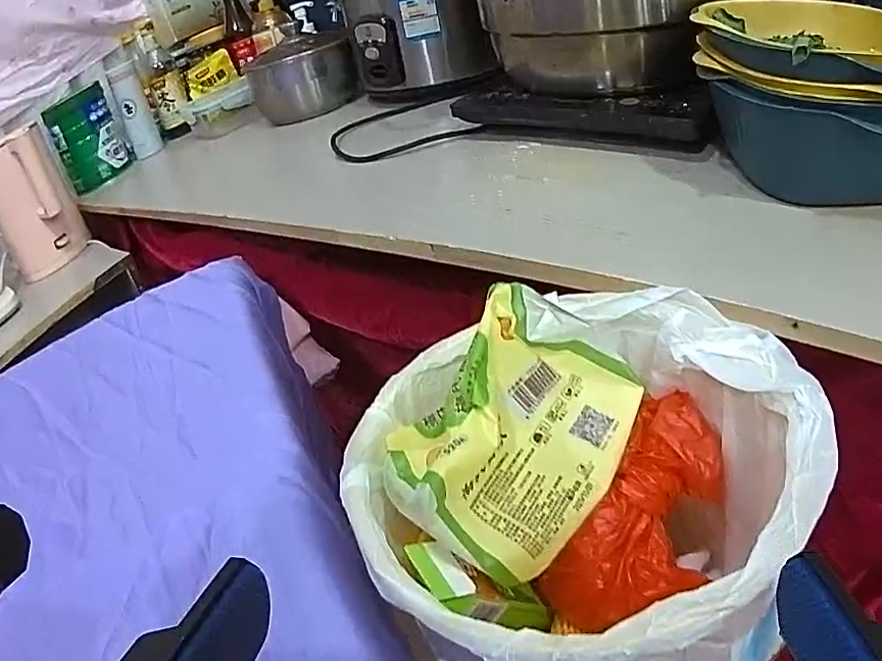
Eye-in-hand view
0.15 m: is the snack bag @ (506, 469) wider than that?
No
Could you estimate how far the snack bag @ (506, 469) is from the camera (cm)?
That's 33.8 cm.
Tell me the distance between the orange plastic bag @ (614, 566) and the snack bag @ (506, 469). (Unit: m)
It's about 0.083 m.
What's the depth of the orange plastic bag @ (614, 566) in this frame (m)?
Estimated at 0.346 m.
